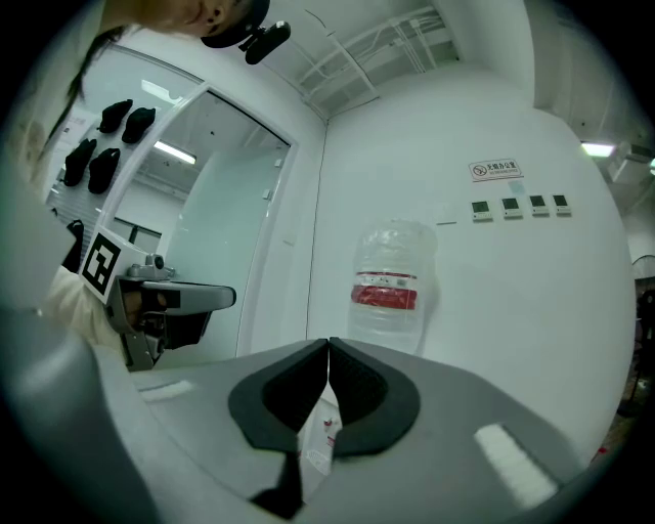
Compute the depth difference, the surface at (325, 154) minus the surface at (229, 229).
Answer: ~33.4 centimeters
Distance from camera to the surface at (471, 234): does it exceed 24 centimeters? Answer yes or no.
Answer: yes
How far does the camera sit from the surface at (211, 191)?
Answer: ~113.9 centimeters
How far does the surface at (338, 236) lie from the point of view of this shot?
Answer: ~97.3 centimeters
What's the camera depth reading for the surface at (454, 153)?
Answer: ~60.7 centimeters
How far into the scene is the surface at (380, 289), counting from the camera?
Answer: ~44.5 centimeters
